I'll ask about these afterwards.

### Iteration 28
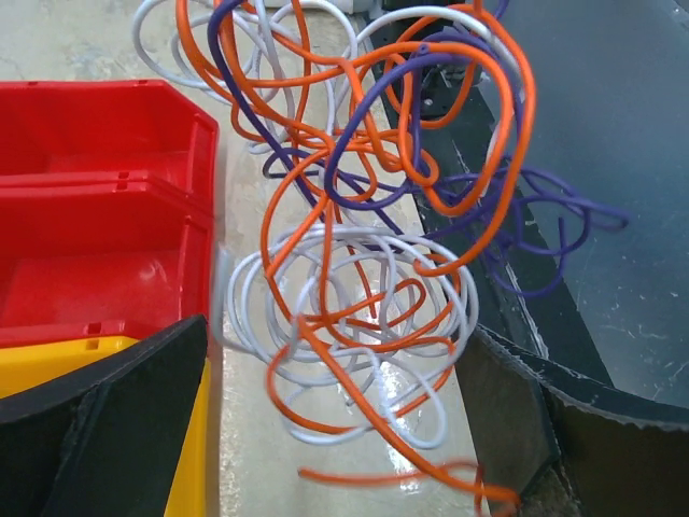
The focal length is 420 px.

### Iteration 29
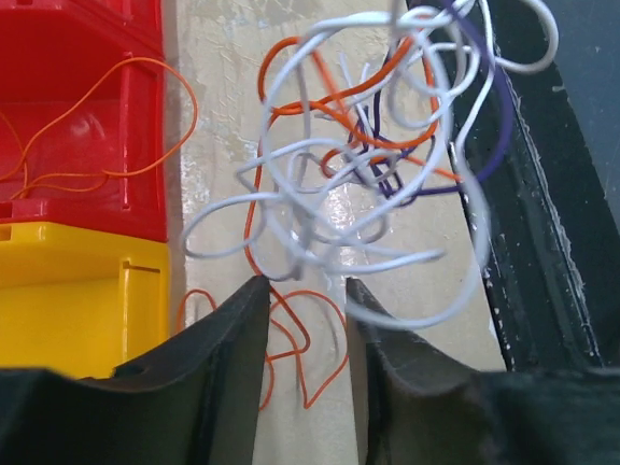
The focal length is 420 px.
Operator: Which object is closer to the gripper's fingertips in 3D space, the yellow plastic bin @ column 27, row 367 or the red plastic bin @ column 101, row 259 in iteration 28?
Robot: the yellow plastic bin
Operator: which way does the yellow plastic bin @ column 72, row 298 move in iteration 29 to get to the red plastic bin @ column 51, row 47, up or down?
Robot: up
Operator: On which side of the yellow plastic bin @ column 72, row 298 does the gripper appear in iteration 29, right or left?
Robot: right
